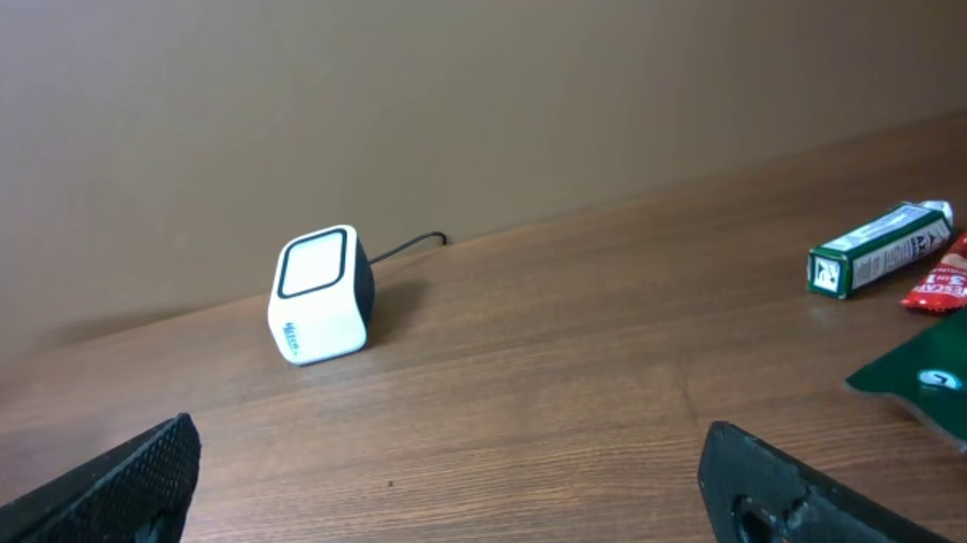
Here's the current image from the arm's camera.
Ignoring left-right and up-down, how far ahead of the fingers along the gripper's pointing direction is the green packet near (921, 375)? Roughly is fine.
Moving straight along its axis, the tool tip reaches the level of the green packet near (921, 375) after 15cm.
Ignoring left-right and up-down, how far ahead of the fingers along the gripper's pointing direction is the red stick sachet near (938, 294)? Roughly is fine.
Along where the gripper points, the separation between its tips and the red stick sachet near (938, 294) is 21cm.
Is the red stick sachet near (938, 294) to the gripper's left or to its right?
To center on the red stick sachet near (938, 294), the arm must translate right.
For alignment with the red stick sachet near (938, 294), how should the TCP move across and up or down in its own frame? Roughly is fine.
To center the red stick sachet near (938, 294) on the tool axis, the gripper moves 30cm right and 8cm down.
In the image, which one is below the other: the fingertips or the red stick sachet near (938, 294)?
In the image, the fingertips are below the red stick sachet near (938, 294).
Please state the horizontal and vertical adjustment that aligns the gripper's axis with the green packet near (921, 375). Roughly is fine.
In the end effector's frame, pointing the fingers straight at the green packet near (921, 375) calls for a shift of 25cm right and 10cm down.
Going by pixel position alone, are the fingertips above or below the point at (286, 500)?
In the picture, the fingertips are above the point at (286, 500).
